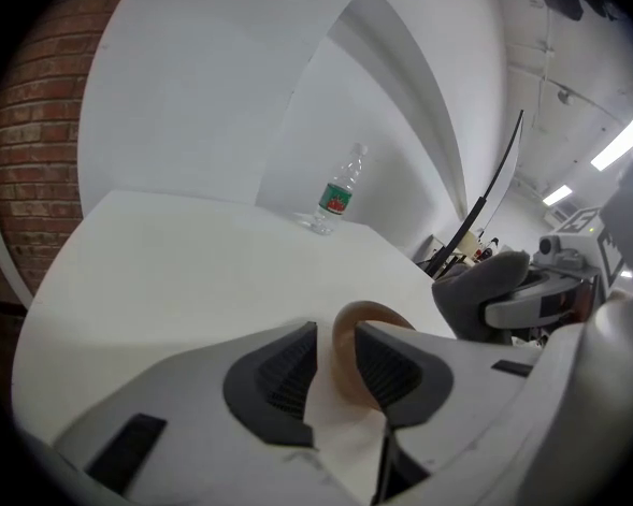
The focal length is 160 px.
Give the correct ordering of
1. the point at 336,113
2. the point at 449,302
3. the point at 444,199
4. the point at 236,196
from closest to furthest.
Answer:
the point at 449,302
the point at 236,196
the point at 336,113
the point at 444,199

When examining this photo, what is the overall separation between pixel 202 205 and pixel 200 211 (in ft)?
0.077

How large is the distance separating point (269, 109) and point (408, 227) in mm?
1522

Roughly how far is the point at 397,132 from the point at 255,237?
847mm

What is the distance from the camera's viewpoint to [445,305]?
0.115 metres

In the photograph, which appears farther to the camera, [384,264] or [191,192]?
[384,264]

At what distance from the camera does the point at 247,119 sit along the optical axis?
0.242 meters

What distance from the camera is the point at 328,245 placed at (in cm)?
36.1

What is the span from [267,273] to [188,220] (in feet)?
0.535

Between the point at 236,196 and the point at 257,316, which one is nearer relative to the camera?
the point at 257,316

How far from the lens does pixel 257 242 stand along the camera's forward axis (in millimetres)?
264

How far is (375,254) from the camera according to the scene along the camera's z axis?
17.21 inches

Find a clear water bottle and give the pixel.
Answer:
[337,190]

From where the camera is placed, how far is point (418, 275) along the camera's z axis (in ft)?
1.458

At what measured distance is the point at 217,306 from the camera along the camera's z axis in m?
0.149

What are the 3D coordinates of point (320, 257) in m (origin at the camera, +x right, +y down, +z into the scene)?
(0.008, 0.008, 0.309)

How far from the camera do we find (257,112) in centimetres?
24.0

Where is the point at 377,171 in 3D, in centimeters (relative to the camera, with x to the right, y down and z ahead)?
(31.6, -42.4, 75.0)
